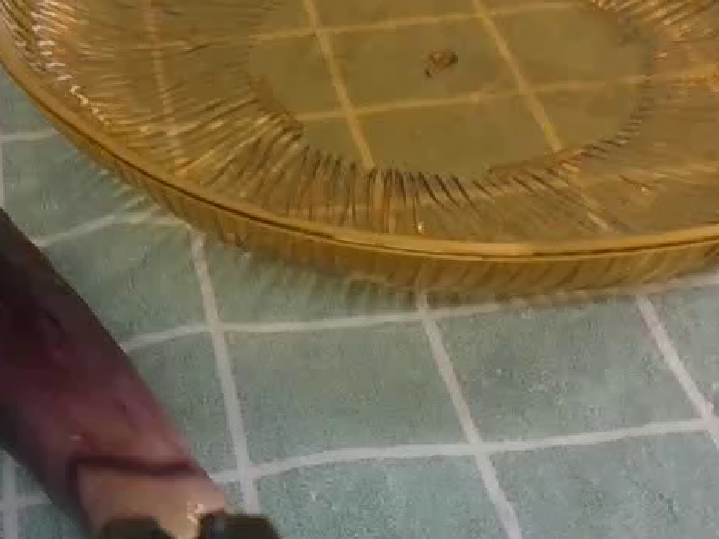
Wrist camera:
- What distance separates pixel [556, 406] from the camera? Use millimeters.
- 295 mm or so.
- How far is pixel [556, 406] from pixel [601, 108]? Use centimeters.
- Best guess: 10.9 cm.
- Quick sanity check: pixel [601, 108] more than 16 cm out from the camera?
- yes
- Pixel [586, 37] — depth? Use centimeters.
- Roughly 40.0 cm from the viewpoint.
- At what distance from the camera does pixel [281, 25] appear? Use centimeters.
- 39.9 cm or so.
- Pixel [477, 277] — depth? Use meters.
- 0.293 m or so.
